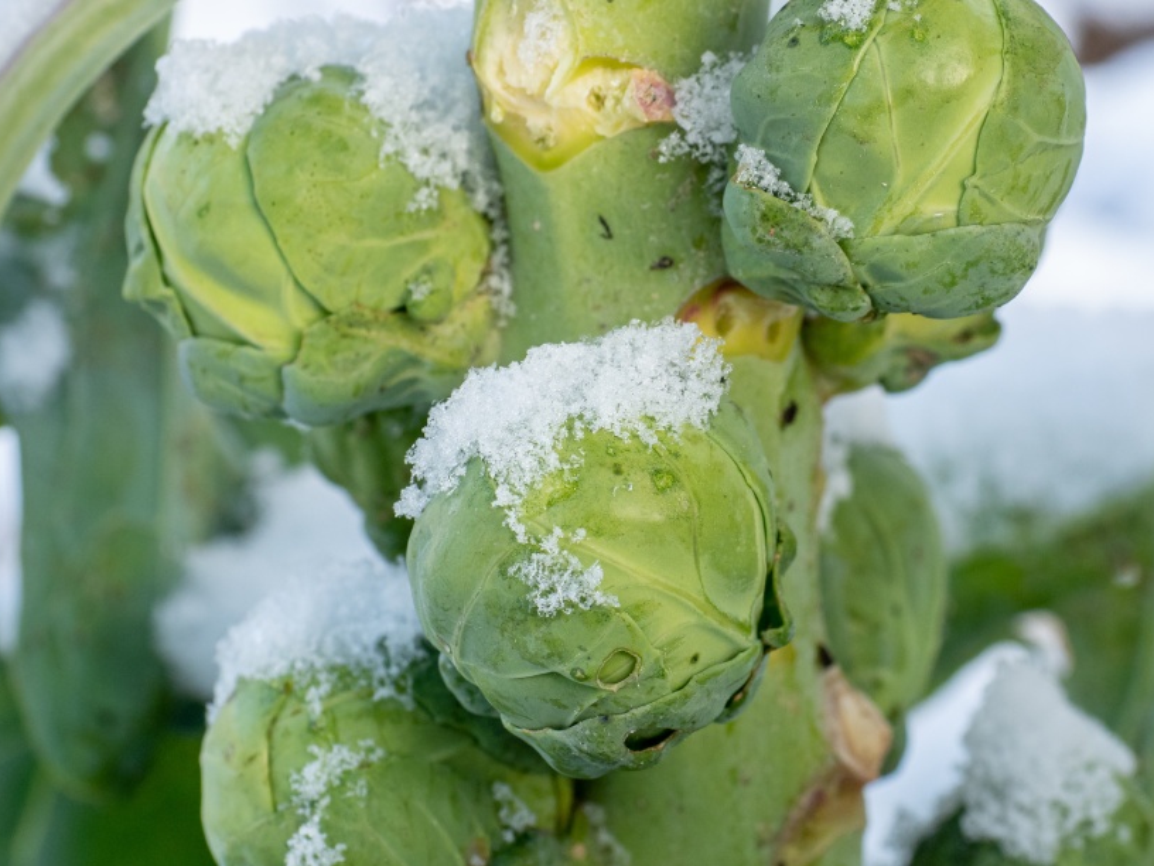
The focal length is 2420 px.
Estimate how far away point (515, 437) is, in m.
0.22
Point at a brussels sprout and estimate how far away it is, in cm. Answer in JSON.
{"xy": [639, 600], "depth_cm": 21.8}
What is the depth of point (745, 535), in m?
0.22
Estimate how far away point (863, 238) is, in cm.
22.6
